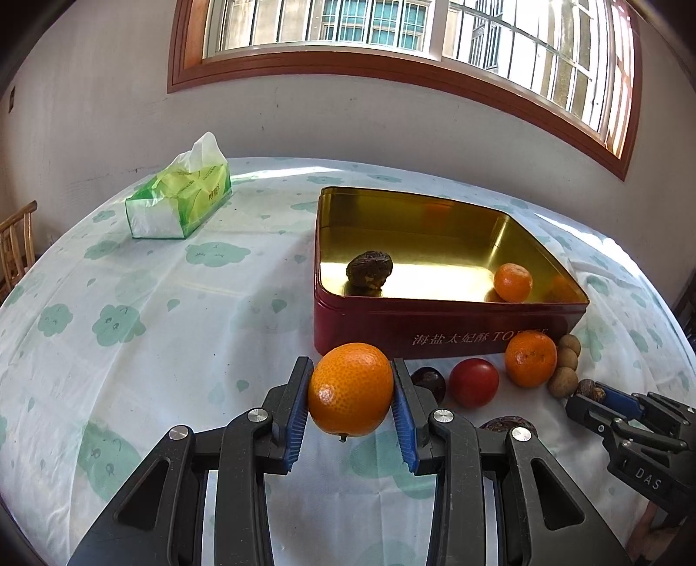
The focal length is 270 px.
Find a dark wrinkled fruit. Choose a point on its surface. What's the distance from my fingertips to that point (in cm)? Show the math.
Where the fingertips would meet: at (349, 364), depth ≈ 13.1 cm
Dark wrinkled fruit: at (369, 269), depth ≈ 20.1 cm
Ahead = object depth − fingertip depth = 20.1 − 13.1 = 7.0 cm
Right of the fingertips ≈ 1.5 cm
Down from the fingertips ≈ -5.4 cm
Distance = √(ahead² + right² + down²) = √(7.0² + 1.5² + (-5.4)²) = 9.0 cm
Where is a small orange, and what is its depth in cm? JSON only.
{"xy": [513, 282], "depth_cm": 21.3}
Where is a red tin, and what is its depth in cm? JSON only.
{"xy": [435, 335], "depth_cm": 15.6}
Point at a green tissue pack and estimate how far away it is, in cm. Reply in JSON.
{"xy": [181, 200], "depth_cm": 23.1}
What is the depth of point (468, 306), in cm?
14.3
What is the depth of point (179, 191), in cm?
23.5
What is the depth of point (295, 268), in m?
0.231
